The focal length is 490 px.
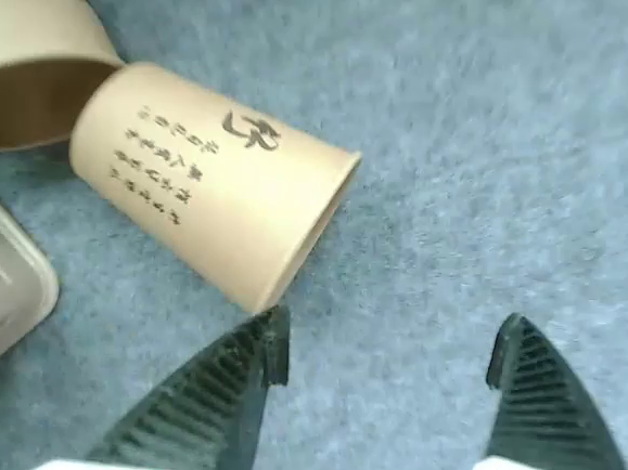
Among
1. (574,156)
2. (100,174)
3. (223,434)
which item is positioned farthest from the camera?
(574,156)

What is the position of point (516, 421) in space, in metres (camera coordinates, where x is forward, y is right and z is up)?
(0.089, 0.037, -0.034)

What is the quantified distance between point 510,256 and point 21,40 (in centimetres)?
20.4

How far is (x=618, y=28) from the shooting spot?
0.221m

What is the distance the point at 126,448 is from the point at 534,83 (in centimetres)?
21.8

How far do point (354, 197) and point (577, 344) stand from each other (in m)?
0.121

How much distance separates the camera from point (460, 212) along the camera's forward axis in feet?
0.728

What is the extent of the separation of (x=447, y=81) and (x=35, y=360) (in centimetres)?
22.6

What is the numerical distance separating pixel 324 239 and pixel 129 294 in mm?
92

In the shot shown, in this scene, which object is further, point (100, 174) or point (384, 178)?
point (384, 178)

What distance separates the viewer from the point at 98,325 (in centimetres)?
22.4

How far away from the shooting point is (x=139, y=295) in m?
0.223

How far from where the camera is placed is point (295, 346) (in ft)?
0.733

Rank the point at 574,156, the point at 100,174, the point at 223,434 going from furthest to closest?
1. the point at 574,156
2. the point at 100,174
3. the point at 223,434

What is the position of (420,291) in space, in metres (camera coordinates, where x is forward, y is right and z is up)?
(0.222, 0.048, -0.026)

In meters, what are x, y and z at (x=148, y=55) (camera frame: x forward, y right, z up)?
(0.223, -0.075, 0.081)

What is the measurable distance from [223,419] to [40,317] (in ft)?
0.552

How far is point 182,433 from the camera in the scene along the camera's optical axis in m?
0.087

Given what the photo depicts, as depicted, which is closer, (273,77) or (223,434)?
(223,434)

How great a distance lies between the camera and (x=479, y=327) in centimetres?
22.2

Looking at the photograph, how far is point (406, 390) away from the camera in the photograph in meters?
0.223

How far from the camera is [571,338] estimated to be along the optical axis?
8.70 inches

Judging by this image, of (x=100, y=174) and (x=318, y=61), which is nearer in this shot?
(x=100, y=174)
